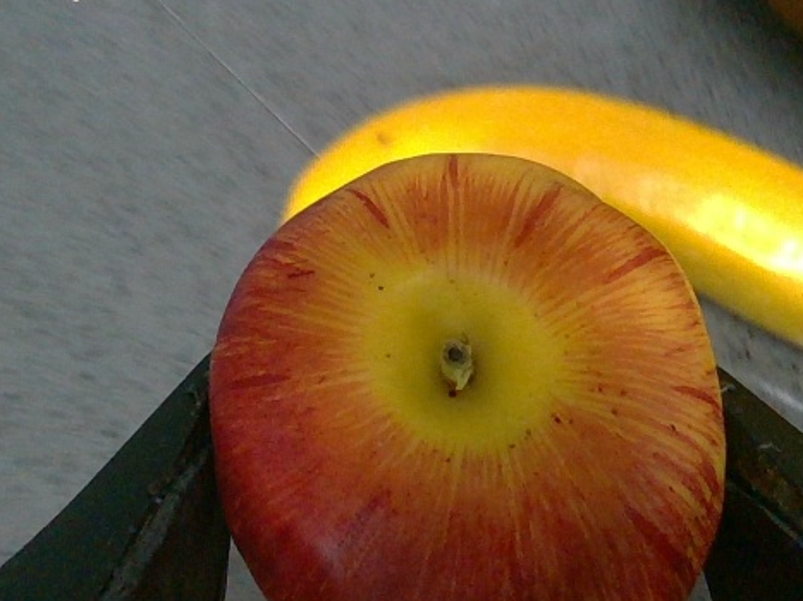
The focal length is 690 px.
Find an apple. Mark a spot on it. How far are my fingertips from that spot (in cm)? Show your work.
Where the fingertips would meet: at (438, 358), depth ≈ 10.2 cm
Apple: at (468, 400), depth ≈ 7.2 cm
Forward = object depth − fingertip depth = 7.2 − 10.2 = -3.0 cm
Right of the fingertips ≈ 0.1 cm
Down from the fingertips ≈ -0.2 cm
Straight-line distance = √(forward² + right² + down²) = √((-3.0)² + 0.1² + (-0.2)²) = 3.0 cm
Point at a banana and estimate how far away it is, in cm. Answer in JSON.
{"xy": [784, 248], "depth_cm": 15.9}
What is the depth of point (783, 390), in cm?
17.8
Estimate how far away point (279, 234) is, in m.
0.085
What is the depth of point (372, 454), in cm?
6.9
